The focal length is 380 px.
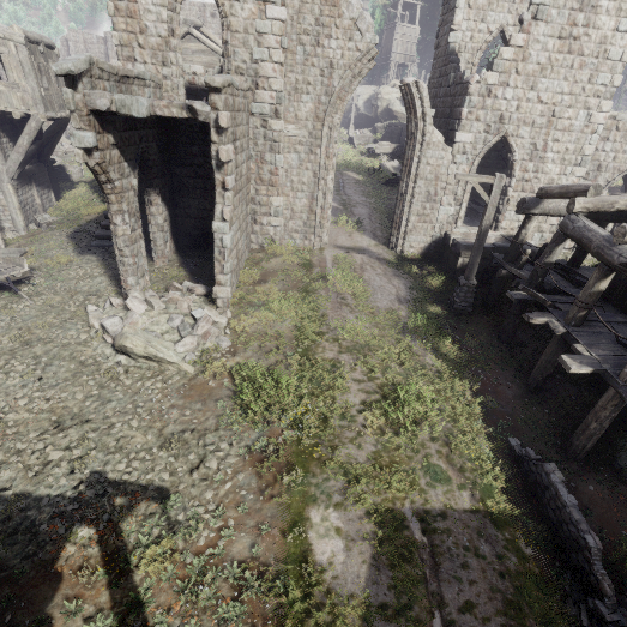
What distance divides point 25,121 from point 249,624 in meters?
25.6

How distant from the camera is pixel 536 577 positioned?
6.48m

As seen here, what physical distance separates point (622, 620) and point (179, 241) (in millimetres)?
18091

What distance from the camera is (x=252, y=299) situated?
13796mm

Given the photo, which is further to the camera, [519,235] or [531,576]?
[519,235]

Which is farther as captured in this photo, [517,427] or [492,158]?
[492,158]

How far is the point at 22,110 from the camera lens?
17557 millimetres

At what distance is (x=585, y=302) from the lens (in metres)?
9.22

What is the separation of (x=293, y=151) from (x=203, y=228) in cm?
507

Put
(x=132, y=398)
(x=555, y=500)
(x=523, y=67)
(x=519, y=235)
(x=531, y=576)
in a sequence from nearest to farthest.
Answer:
1. (x=531, y=576)
2. (x=555, y=500)
3. (x=132, y=398)
4. (x=519, y=235)
5. (x=523, y=67)

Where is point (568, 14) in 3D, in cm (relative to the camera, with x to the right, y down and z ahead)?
(934, -1083, 1439)

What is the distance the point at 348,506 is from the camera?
291 inches

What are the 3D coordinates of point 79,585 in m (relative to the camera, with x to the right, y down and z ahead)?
(-3.78, 4.42, 6.08)

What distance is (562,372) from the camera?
1162 cm

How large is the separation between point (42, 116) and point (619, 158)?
25864mm

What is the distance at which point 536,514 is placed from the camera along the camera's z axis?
756cm

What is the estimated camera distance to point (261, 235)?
17450 millimetres

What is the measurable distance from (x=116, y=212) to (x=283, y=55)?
8294 mm

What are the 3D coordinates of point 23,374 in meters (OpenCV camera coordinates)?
(-7.53, 1.62, 10.16)

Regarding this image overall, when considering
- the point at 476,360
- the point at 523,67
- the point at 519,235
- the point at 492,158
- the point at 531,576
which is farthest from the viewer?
the point at 492,158

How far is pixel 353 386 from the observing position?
33.9 ft

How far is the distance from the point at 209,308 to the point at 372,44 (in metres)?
11.3

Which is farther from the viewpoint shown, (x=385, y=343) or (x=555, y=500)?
(x=385, y=343)
